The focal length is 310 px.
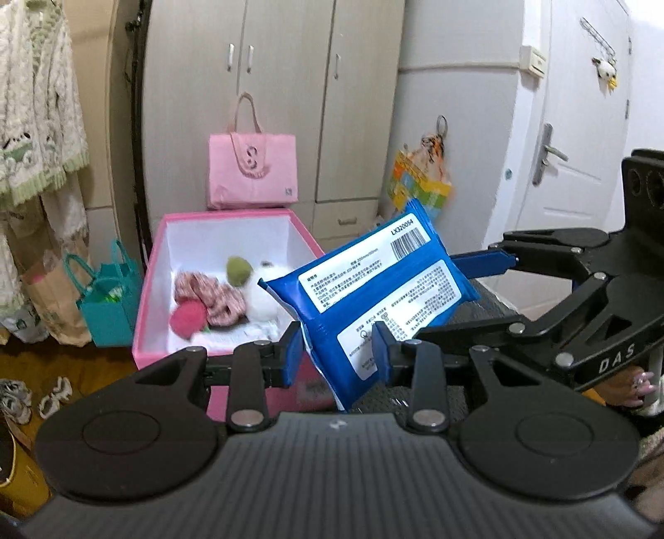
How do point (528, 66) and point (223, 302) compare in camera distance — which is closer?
point (223, 302)

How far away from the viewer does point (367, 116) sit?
1.25 m

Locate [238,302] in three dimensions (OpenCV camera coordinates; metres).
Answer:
(-0.119, 0.057, 0.363)

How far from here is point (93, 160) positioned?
884 mm

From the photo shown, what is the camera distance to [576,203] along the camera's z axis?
101.9 centimetres

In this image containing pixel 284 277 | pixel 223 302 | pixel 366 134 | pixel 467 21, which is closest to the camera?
pixel 284 277

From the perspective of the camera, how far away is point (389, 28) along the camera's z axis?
1071mm

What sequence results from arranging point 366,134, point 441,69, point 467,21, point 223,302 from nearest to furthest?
point 223,302 < point 467,21 < point 441,69 < point 366,134

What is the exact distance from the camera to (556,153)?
2.646 ft

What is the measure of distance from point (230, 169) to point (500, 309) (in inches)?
35.56

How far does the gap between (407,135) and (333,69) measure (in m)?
0.43

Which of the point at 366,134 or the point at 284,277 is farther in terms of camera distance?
the point at 366,134

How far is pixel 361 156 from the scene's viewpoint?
1.33m

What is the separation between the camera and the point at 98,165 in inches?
35.68

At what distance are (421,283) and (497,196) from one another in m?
0.84

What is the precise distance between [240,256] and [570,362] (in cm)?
46.6

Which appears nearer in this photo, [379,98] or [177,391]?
[177,391]

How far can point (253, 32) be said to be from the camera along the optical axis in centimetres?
86.9

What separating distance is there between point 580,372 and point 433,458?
0.240 ft

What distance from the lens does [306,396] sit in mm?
266

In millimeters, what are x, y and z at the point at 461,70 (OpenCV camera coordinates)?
(449, -664, 901)

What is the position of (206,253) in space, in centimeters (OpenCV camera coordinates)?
(-20.2, -0.4, 45.8)

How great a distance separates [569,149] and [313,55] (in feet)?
3.43
